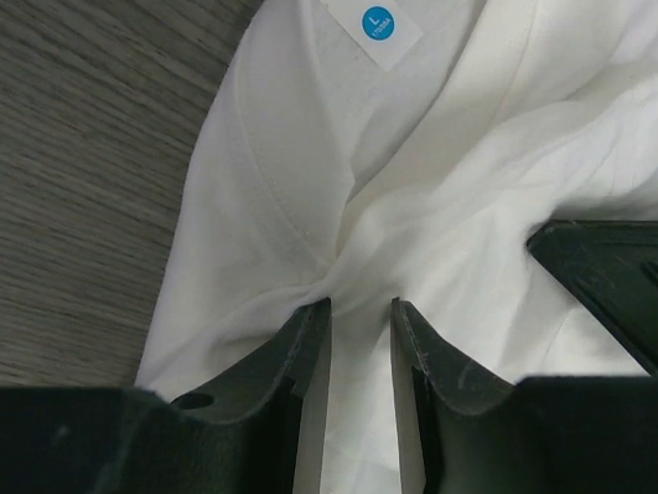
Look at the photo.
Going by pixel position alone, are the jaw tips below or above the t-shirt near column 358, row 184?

below

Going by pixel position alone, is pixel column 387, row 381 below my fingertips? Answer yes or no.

yes

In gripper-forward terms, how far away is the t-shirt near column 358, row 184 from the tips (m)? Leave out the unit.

0.026

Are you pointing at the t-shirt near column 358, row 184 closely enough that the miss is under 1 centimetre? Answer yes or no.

no

